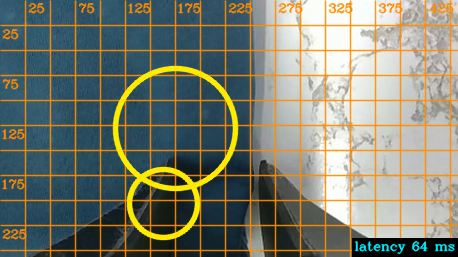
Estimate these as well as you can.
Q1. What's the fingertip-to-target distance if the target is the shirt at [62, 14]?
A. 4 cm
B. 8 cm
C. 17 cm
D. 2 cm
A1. B

